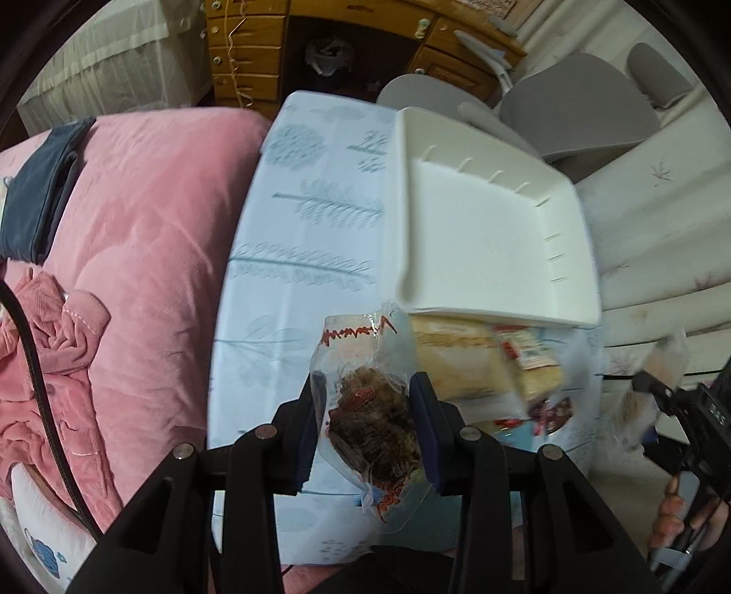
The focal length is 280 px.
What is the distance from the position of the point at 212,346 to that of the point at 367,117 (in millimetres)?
469

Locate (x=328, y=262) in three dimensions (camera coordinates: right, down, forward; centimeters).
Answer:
(-4.0, -5.3, 31.0)

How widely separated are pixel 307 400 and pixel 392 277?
0.624 ft

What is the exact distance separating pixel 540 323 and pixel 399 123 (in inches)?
11.87

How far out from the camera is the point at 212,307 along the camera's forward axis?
45.2cm

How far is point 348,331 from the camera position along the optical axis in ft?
0.430

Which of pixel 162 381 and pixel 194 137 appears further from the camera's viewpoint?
pixel 194 137

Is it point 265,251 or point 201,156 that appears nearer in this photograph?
point 265,251

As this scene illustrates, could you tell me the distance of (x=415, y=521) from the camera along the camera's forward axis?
0.280 meters

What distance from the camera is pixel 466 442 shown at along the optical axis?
0.241 ft

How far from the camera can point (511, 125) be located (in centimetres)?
70.3

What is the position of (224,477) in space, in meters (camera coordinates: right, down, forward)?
(-0.041, 0.049, 0.065)

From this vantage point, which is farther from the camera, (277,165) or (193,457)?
(277,165)

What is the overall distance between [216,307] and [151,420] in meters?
0.237

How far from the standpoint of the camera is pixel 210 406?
0.254 m

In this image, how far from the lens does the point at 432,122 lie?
0.292 metres

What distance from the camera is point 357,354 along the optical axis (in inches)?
4.96

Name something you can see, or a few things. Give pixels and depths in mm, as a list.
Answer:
- empty white square plastic tray (484, 229): 372 mm
